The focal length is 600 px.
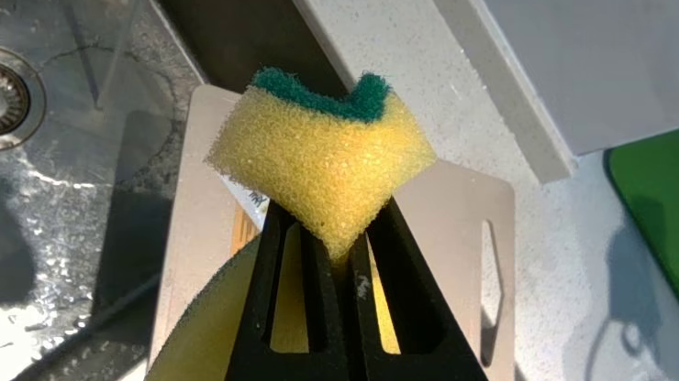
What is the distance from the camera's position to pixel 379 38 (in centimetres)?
61.6

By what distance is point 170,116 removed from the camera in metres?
0.694

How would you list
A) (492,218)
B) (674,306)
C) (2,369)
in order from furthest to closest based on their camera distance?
(674,306) → (492,218) → (2,369)

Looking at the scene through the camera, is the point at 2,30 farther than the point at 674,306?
No

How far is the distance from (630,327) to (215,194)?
548 mm

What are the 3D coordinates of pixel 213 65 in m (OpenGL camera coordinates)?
(-0.149, 0.146, -0.686)

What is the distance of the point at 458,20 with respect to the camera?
65.9 centimetres

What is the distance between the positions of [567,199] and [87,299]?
1.838 feet

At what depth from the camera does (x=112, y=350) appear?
0.574 meters

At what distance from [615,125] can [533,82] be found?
9.2 cm

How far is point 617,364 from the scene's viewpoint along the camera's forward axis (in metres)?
0.711

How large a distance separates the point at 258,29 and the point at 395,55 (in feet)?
0.478

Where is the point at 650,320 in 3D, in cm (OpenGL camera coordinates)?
(37.9, -16.0, -76.4)

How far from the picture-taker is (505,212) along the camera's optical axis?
66.5cm

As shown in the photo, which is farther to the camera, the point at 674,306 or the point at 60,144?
the point at 674,306

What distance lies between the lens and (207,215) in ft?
1.515

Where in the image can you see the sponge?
(325,151)

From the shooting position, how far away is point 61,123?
61.7cm
